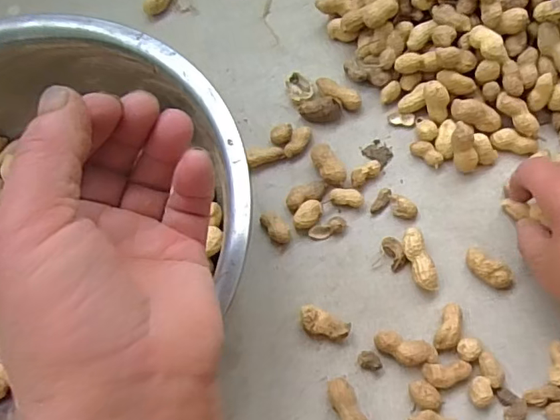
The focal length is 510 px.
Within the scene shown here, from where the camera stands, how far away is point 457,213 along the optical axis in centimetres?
35.3

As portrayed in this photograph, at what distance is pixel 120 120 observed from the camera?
193 mm

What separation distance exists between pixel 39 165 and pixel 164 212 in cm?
6.6

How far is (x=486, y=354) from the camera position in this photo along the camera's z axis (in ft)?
1.026

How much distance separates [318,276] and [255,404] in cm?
9.0

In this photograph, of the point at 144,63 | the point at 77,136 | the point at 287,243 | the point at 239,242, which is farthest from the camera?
the point at 287,243

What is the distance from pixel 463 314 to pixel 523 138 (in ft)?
0.437

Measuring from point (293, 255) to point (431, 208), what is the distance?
10.3cm

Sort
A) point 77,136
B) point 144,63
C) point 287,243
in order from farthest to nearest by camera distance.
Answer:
point 287,243 > point 144,63 > point 77,136

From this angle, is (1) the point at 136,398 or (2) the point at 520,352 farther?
(2) the point at 520,352

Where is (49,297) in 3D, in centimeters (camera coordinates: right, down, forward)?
(-6.0, 2.3, 13.6)

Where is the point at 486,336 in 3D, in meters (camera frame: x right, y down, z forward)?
(0.133, 0.081, 0.327)

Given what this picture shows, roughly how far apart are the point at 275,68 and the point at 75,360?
31.5 cm

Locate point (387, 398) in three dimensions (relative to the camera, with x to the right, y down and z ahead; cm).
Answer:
(6.7, 11.7, 31.8)

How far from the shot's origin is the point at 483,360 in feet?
1.023

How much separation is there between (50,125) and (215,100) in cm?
14.4

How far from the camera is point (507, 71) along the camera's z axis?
0.352 m

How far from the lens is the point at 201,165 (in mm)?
197

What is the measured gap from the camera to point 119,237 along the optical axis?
0.642 ft

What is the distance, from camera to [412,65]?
1.214ft

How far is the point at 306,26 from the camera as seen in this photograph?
417 millimetres

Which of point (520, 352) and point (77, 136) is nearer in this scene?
point (77, 136)

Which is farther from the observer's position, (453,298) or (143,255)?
(453,298)
